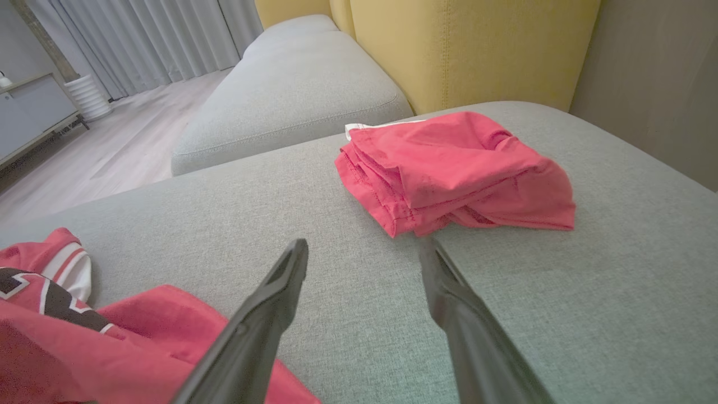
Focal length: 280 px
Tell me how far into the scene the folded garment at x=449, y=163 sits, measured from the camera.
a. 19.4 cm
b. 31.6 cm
a.
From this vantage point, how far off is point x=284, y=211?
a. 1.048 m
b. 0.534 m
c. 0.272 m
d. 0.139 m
c.
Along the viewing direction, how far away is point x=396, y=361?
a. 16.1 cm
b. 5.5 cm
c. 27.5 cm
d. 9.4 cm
a.
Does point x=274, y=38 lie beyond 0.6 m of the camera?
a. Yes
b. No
a.
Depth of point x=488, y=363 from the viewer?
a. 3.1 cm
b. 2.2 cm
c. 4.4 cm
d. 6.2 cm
d.
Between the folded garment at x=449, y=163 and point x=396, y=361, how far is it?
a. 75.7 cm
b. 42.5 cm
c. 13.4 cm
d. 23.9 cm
c.
